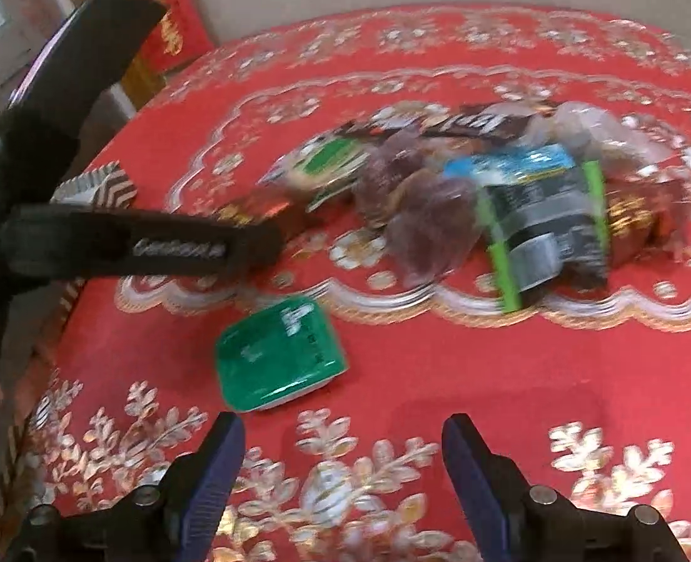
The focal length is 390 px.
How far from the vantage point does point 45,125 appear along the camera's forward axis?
0.08 meters

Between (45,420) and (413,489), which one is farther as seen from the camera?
(45,420)

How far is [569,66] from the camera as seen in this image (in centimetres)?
29.8

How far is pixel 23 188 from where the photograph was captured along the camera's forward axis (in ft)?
0.25

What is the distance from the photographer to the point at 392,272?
0.19m

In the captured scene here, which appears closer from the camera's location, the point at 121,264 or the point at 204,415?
the point at 121,264

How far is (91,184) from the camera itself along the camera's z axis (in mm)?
303

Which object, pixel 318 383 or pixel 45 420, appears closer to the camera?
pixel 318 383

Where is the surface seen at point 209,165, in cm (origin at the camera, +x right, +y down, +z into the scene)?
(-11.4, -10.0, 30.2)

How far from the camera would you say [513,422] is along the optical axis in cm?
13.2

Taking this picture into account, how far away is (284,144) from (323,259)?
5.23 inches

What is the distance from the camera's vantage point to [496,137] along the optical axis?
0.18 meters

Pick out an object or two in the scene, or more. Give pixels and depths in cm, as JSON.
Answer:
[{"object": "green packet", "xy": [281, 353], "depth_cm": 15.4}]

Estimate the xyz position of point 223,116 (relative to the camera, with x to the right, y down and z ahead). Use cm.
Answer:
(-12.6, -17.5, 36.4)

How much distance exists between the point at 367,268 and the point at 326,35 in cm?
44.6

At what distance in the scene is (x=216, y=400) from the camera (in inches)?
6.60

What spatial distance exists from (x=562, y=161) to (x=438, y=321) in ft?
0.39

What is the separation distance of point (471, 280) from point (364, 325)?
56 mm
